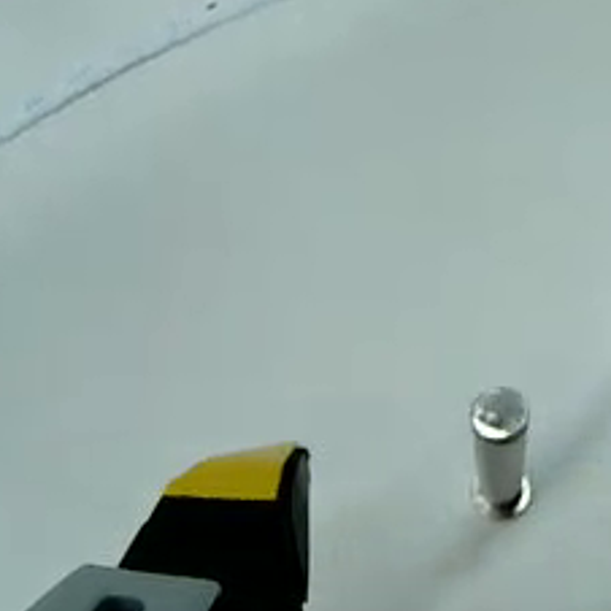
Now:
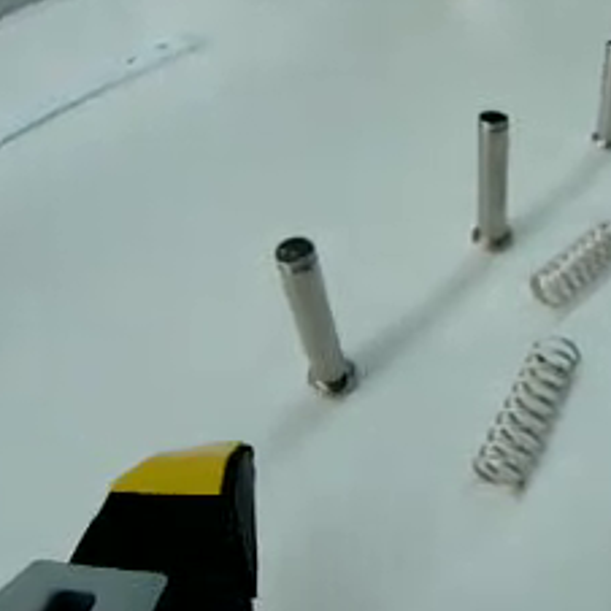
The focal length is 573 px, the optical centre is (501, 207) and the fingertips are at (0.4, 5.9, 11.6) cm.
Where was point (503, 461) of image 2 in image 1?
out of view
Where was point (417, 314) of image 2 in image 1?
[593, 402]
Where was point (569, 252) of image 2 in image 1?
out of view
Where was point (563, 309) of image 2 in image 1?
out of view
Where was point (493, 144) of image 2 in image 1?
out of view
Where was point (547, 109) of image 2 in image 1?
out of view
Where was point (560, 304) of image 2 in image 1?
out of view
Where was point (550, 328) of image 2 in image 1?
out of view
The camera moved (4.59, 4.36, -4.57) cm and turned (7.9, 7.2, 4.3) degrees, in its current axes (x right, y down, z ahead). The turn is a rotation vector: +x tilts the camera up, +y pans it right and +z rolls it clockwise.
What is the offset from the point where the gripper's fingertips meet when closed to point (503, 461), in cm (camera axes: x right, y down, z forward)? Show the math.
Same point in image 1: out of view, so can't triangulate
Depth ≈ 16.0 cm
Right of the camera ≈ 0.0 cm
Down from the camera ≈ 7.6 cm
Offset = (right, down, depth) − fingertips = (0.0, 7.6, 16.0) − (0.4, 5.9, 11.6) = (-0.4, 1.7, 4.4) cm
Between the fingers? no
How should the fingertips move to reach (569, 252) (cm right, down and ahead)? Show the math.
Same point in image 1: out of view, so can't triangulate
Depth ≈ 22.5 cm
Right of the camera = (x − centre x) × depth / focal length = (569 − 501) × 22.5 / 573 = 2.7 cm
Down from the camera = (y − centre y) × depth / focal length = (252 − 207) × 22.5 / 573 = 1.8 cm
Offset = (right, down, depth) − fingertips = (2.7, 1.8, 22.5) − (0.4, 5.9, 11.6) = (2.3, -4.1, 10.9) cm
Between the fingers? no
